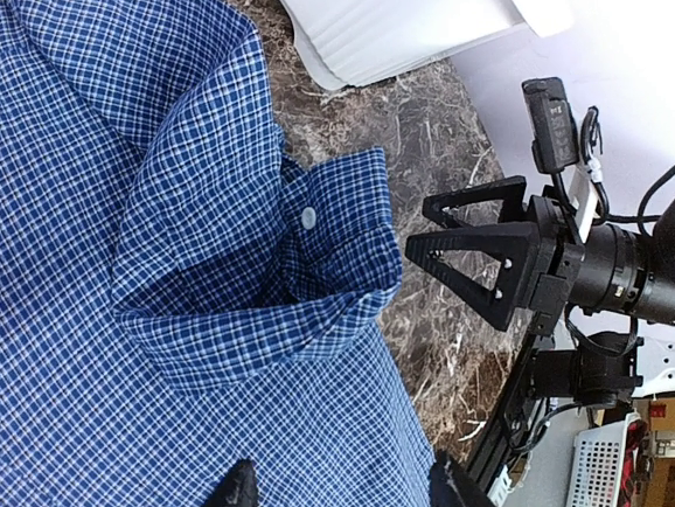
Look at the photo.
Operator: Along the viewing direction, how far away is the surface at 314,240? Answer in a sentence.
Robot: From the viewpoint of this photo, the surface at 314,240 is 21.9 centimetres away.
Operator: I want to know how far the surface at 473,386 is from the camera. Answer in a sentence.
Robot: From where the picture was taken, the surface at 473,386 is about 38.2 centimetres away.
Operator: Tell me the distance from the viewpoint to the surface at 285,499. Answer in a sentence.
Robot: Along the camera's viewing axis, the surface at 285,499 is 21.4 centimetres out.
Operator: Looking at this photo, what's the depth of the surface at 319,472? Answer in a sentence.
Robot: The surface at 319,472 has a depth from the camera of 23.7 centimetres.
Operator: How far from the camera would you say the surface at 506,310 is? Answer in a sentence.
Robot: The camera sees the surface at 506,310 at a depth of 21.9 centimetres.
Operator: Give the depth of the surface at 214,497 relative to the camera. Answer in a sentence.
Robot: In this image, the depth of the surface at 214,497 is roughly 7.0 centimetres.
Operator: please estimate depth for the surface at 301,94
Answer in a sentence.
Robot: The surface at 301,94 lies at roughly 28.4 centimetres from the camera.
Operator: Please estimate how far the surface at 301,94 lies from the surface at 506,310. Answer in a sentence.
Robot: Going straight from the surface at 301,94 to the surface at 506,310 covers 20.7 centimetres.
